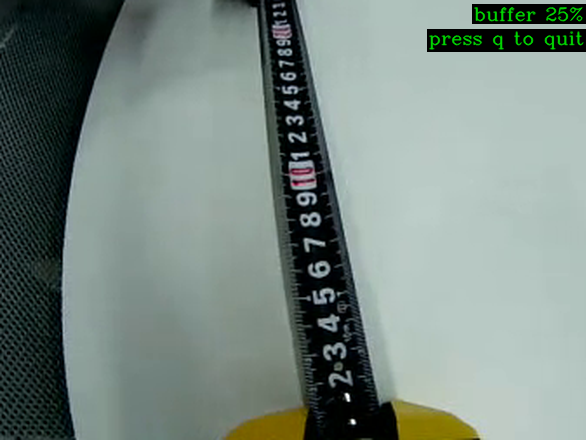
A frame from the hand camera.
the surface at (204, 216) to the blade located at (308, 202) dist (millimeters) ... 51
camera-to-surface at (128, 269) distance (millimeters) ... 166
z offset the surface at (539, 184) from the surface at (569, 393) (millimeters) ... 34
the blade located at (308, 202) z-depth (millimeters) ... 146
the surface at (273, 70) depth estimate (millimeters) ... 180
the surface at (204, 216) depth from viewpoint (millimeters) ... 166
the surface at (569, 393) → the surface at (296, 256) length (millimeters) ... 124
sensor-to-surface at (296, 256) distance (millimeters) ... 137
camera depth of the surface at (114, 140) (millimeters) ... 201
